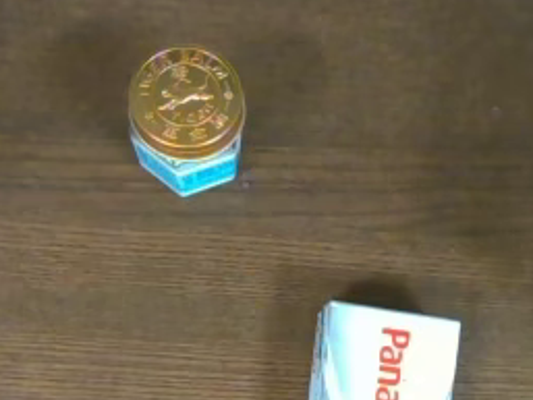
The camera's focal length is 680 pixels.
For a two-finger grasp, how wide is the gold lid (inches)? -> About 1.5 inches.
Find the distance between the gold lid and the camera. Use inches. -> About 9.1 inches.
